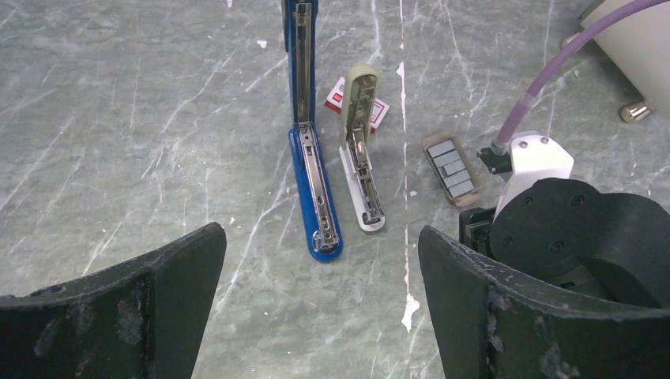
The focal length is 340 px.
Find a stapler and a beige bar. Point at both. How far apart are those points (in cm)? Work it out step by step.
Stapler: at (312, 181), depth ≈ 35.7 cm
Beige bar: at (361, 158), depth ≈ 36.1 cm
Offset in the image plane ≈ 5.7 cm
Depth offset = 36.1 - 35.7 = 0.4 cm
Total distance = sqrt(offset in the image plane^2 + depth offset^2) = sqrt(5.7^2 + 0.4^2) = 5.7 cm
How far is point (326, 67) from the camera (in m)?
0.424
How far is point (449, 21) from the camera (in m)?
0.471
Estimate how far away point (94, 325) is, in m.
0.068
